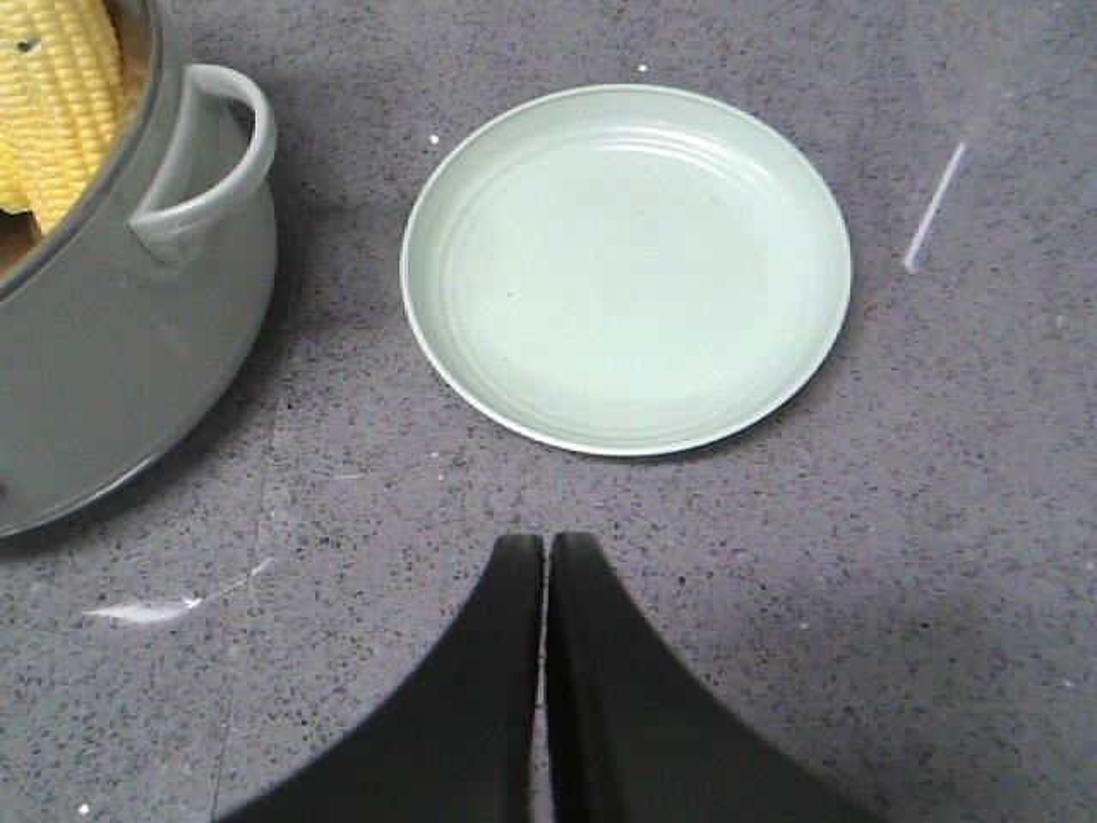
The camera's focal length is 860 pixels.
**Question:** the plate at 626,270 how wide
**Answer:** ~19.4 centimetres

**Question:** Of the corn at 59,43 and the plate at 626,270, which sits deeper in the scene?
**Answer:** The plate

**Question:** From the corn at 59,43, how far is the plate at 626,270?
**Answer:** ~23.5 centimetres

